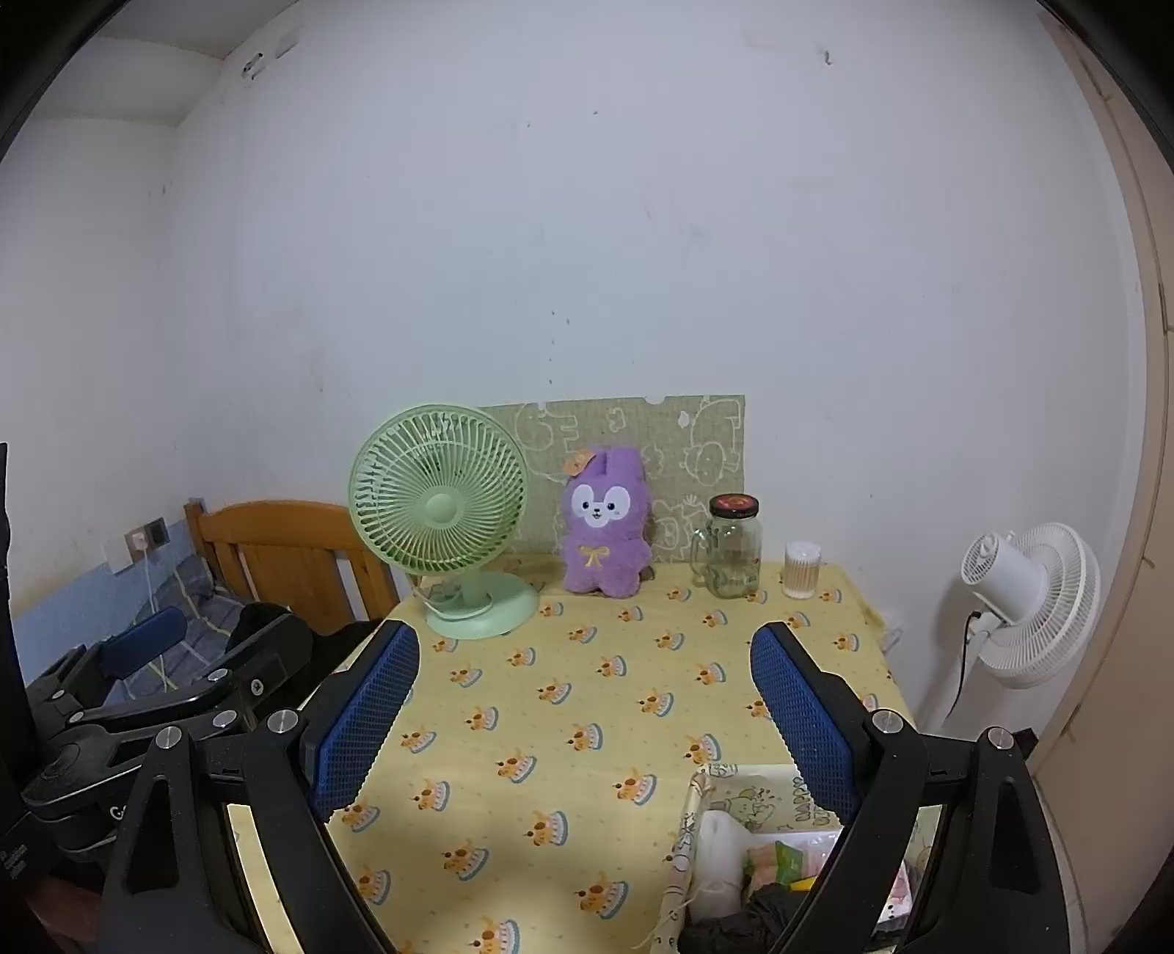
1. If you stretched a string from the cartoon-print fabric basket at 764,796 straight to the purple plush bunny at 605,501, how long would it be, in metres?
Roughly 0.47 metres in a straight line.
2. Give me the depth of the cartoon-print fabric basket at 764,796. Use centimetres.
The cartoon-print fabric basket at 764,796 sits about 25 centimetres away.
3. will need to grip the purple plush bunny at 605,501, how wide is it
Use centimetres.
I'd say 12 centimetres.
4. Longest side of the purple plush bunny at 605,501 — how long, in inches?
Maybe 9 inches.
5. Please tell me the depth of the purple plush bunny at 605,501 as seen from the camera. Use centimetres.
Looks like 67 centimetres.
